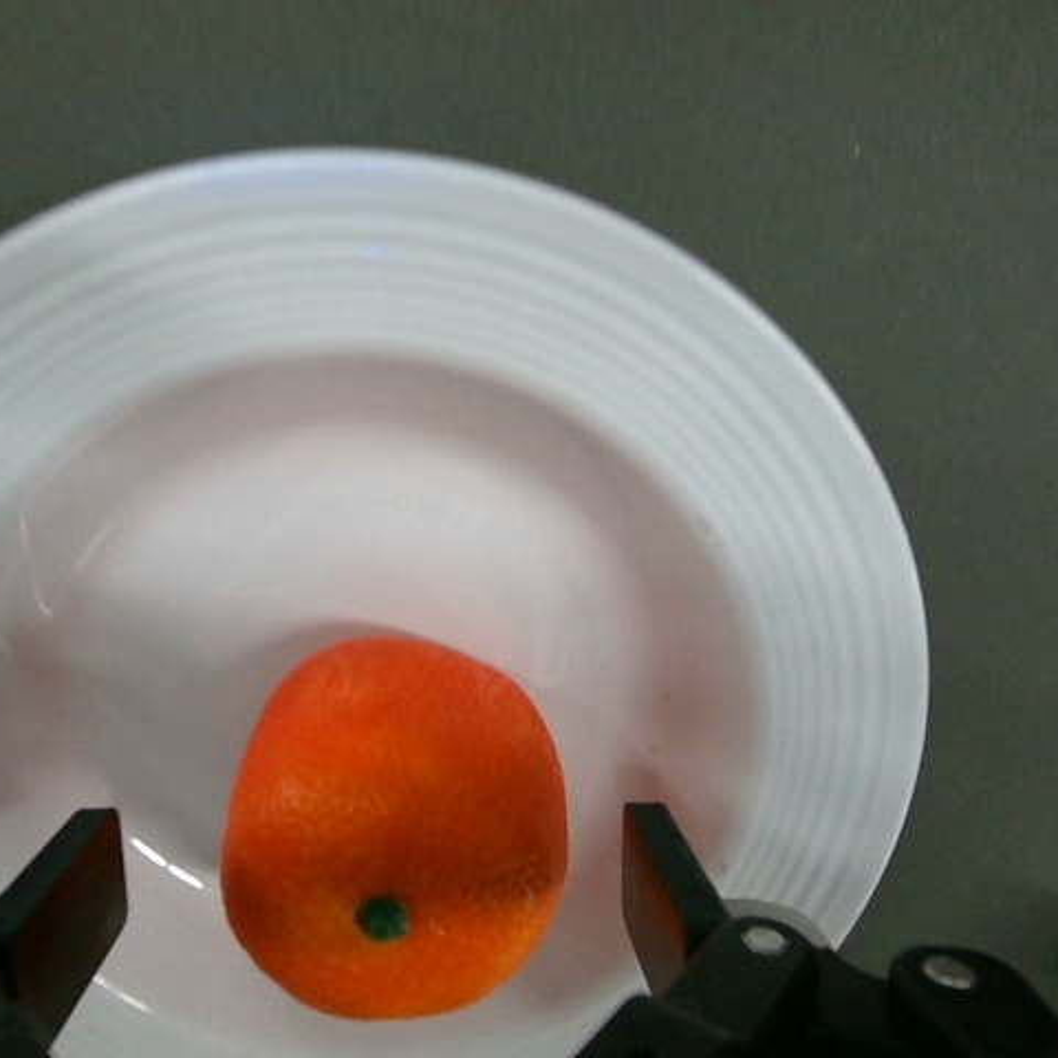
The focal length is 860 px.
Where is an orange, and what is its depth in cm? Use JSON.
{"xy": [395, 818], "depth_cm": 13.9}
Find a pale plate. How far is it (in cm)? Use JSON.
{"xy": [336, 265], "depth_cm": 14.2}
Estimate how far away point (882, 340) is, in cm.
16.9
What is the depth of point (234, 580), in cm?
17.3
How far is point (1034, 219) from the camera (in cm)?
16.3
